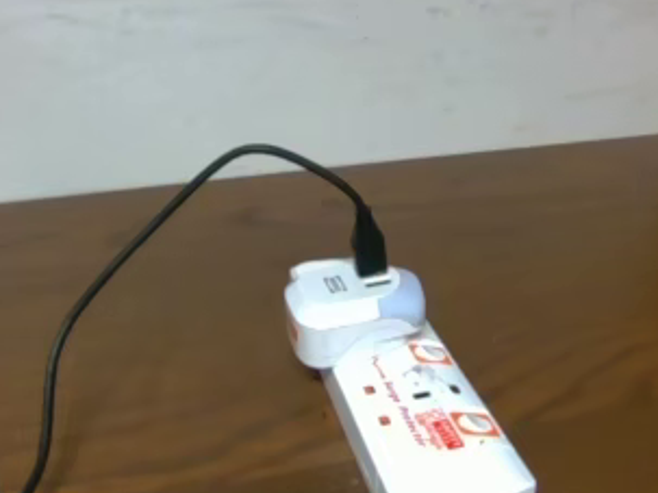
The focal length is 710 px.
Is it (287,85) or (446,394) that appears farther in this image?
(287,85)

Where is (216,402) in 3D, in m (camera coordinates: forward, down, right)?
(0.363, 0.081, -0.058)

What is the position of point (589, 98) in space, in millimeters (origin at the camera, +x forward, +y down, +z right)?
(663, -138, 246)

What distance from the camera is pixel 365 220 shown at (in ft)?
1.15

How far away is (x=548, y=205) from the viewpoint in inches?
22.15

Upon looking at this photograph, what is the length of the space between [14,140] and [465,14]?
0.38 m

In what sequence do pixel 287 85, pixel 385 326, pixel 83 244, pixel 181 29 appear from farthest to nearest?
pixel 287 85
pixel 181 29
pixel 83 244
pixel 385 326

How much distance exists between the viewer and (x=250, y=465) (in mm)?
323

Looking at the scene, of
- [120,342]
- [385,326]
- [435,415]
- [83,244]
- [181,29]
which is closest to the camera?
[435,415]

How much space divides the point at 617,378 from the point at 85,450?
27.7 centimetres

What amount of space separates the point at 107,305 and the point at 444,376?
0.741ft

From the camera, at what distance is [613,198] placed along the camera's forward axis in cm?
57.3

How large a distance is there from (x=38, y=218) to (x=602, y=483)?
0.45 m

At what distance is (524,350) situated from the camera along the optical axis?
0.40m

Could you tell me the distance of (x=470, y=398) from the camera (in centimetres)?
32.6

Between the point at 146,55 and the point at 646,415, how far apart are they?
43.5 cm

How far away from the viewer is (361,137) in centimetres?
62.9

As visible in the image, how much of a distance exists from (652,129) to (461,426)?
1.668 feet

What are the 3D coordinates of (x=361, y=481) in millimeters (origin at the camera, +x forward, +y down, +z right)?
(313, 106, 15)

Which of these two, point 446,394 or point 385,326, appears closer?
point 446,394

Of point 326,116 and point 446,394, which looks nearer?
point 446,394

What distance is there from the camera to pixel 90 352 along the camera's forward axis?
1.322 feet

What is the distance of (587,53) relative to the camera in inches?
25.26
